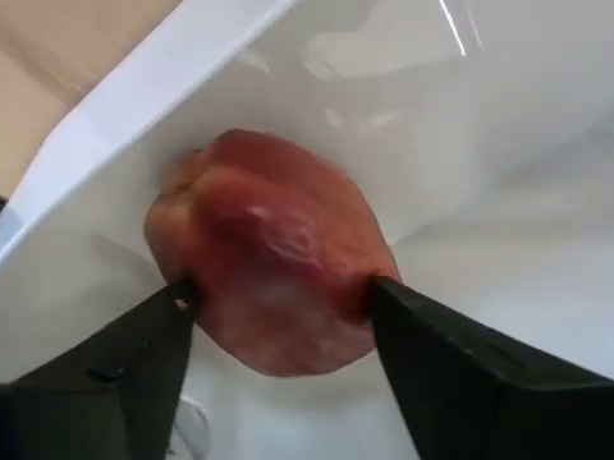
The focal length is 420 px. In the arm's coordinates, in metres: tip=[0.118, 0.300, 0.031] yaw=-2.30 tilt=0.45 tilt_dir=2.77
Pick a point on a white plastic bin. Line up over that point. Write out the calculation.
White plastic bin: at (511, 257)
Spot straight below the gripper: (294, 301)
Error right in the image ≈ 0.082 m
Error up in the image ≈ -0.017 m (measured in the arm's xy plane; from this camera angle, the point appears above the landing spot)
Image right, in the arm's axes = (cos(yaw), sin(yaw)) = (cos(-2.30), sin(-2.30)) = (-0.666, -0.746)
Image up, in the arm's axes = (-sin(yaw), cos(yaw)) = (0.746, -0.666)
Move = error right × image right + error up × image up = 0.082 × (-0.666, -0.746) + (-0.017) × (0.746, -0.666) = (-0.067, -0.050) m
Target = tip + move = (0.118, 0.300) + (-0.067, -0.050) = (0.051, 0.250) m
Length of the move = √((-0.067)² + (-0.050)²) = 0.084 m
Lined up before the move (within 0.02 m)? 0.084 ≥ 0.02, so no
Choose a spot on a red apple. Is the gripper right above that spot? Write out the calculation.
Red apple: at (274, 281)
Spot straight below the gripper: (294, 301)
Error right in the image ≈ -0.006 m
Error up in the image ≈ 0.011 m
Image right, in the arm's axes = (cos(yaw), sin(yaw)) = (cos(-2.30), sin(-2.30)) = (-0.666, -0.746)
Image up, in the arm's axes = (-sin(yaw), cos(yaw)) = (0.746, -0.666)
Move = error right × image right + error up × image up = -0.006 × (-0.666, -0.746) + 0.011 × (0.746, -0.666) = (0.012, -0.003) m
Target = tip + move = (0.118, 0.300) + (0.012, -0.003) = (0.130, 0.297) m
Length of the move = √(0.012² + (-0.003)²) = 0.012 m
Lined up (within 0.02 m)? 0.012 < 0.02, so yes
